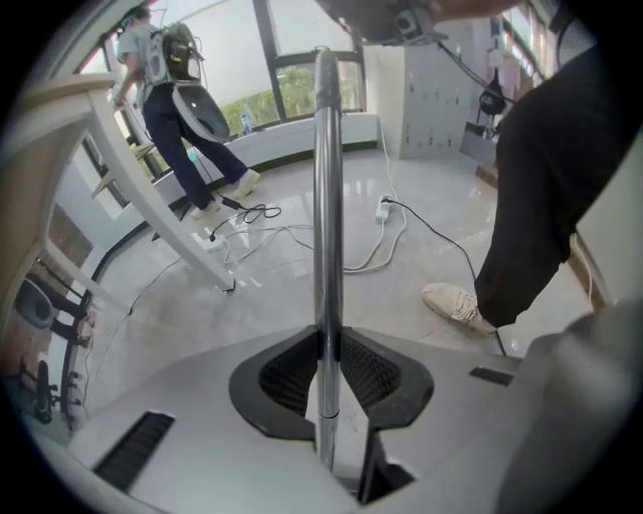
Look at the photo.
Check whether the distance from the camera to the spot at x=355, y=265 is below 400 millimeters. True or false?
False.

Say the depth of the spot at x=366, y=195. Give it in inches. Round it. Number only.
31

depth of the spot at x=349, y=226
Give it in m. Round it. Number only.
0.65

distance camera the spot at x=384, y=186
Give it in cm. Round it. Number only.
84

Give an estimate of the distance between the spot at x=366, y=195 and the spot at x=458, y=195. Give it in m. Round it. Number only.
0.60

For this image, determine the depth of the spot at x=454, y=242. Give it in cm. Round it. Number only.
51

